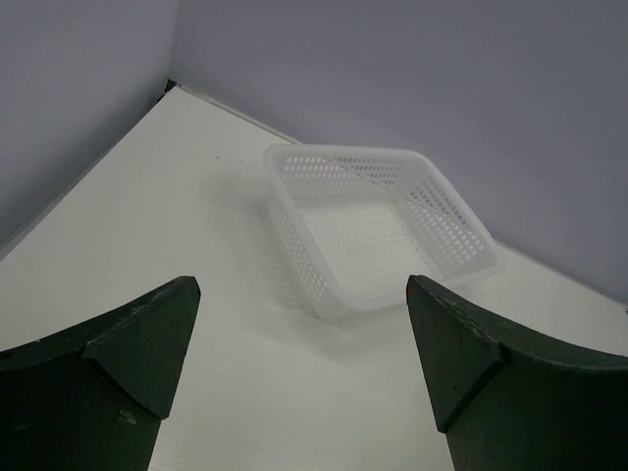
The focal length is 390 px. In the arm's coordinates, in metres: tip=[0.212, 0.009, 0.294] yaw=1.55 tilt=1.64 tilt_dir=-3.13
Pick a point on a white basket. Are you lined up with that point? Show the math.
White basket: at (302, 285)
Spot straight below the gripper: (179, 460)
Error right in the picture ≈ 0.104 m
Error up in the picture ≈ 0.210 m
Picture right, in the arm's axes = (cos(yaw), sin(yaw)) = (cos(1.55), sin(1.55)) = (0.021, 1.000)
Picture up, in the arm's axes = (-sin(yaw), cos(yaw)) = (-1.000, 0.021)
Move = error right × picture right + error up × picture up = 0.104 × (0.021, 1.000) + 0.210 × (-1.000, 0.021) = (-0.208, 0.108) m
Goal = tip + move = (0.212, 0.009) + (-0.208, 0.108) = (0.004, 0.117) m
Distance to move = √((-0.208)² + 0.108²) = 0.234 m
Lined up (within 0.02 m)? 0.234 ≥ 0.02, so no
